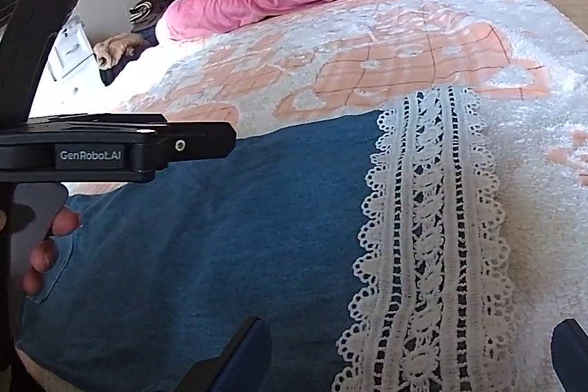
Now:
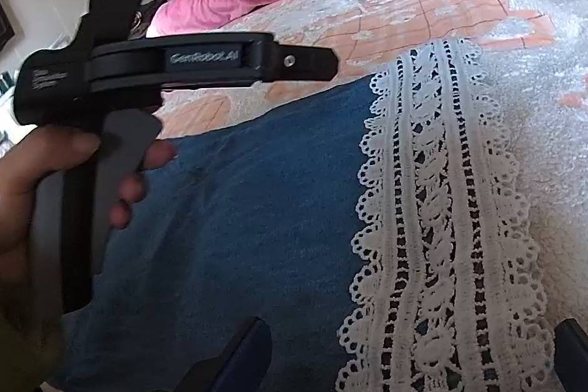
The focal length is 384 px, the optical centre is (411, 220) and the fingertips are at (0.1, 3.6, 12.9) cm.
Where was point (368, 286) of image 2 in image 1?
[365, 305]
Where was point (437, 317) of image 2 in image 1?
[424, 337]
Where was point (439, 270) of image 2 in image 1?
[428, 298]
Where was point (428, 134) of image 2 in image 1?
[428, 177]
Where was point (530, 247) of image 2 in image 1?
[506, 286]
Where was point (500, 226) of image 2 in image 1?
[483, 265]
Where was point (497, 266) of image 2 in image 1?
[478, 299]
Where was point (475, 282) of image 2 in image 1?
[459, 310]
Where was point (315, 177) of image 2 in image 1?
[320, 202]
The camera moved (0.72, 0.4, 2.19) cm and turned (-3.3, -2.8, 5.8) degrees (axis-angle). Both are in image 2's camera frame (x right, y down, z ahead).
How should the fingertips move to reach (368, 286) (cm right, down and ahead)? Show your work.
In image 1: (365, 305)
Lens distortion: small
With the camera's turn undone = (365, 305) rotated by (3.3, 2.8, -5.8) degrees = (392, 285)
Shift in x = 392 − 368 = 24 px
Pixels from centre = 392 − 411 = -19 px
Depth = (focal length × move right − pixels from centre × move ahead) ÷ shift = (384 × 0.72 − (-19) × 2.19) ÷ 24 = (276.48 − (-41.61)) ÷ 24 = 318.09 ÷ 24 = 13.3 cm
Right of the camera = (x − centre x) × depth ÷ focal length = (368 − 411) × 13.3 ÷ 384 = -1.5 cm
Down from the camera = (y − centre y) × depth ÷ focal length = (286 − 220) × 13.3 ÷ 384 = 2.3 cm
From the fingertips = (right, down, depth) − fingertips = (-1.5, 2.3, 13.3) − (0.1, 3.6, 12.9) = (-1.6, -1.3, 0.4) cm
Between the fingers? maybe
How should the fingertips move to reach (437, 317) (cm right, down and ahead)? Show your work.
In image 1: (424, 337)
Lens distortion: small
With the camera's turn undone = (424, 337) rotated by (3.3, 2.8, -5.8) degrees = (453, 311)
Shift in x = 453 − 437 = 16 px
Pixels from centre = 453 − 411 = 42 px
Depth = (focal length × move right − pixels from centre × move ahead) ÷ shift = (384 × 0.72 − 42 × 2.19) ÷ 16 = (276.48 − 91.98) ÷ 16 = 184.5 ÷ 16 = 11.5 cm
Right of the camera = (x − centre x) × depth ÷ focal length = (437 − 411) × 11.5 ÷ 384 = 0.8 cm
Down from the camera = (y − centre y) × depth ÷ focal length = (317 − 220) × 11.5 ÷ 384 = 2.9 cm
From the fingertips = (right, down, depth) − fingertips = (0.8, 2.9, 11.5) − (0.1, 3.6, 12.9) = (0.7, -0.7, -1.4) cm
Between the fingers? maybe
